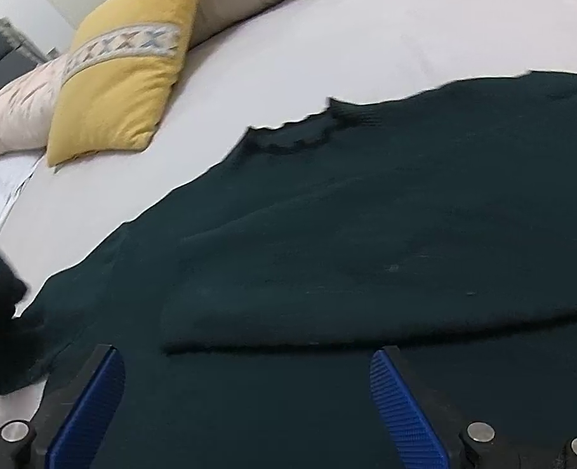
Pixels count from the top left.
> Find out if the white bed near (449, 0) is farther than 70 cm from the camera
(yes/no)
No.
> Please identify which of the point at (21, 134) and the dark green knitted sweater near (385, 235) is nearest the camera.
The dark green knitted sweater near (385, 235).
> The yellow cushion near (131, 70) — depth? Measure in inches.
About 24.9 in.
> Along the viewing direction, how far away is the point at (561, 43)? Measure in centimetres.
About 27.2 cm.
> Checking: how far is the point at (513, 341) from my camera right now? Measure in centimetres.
About 16.8 cm.
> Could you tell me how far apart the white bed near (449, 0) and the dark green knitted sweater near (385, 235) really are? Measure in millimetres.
About 370 mm.
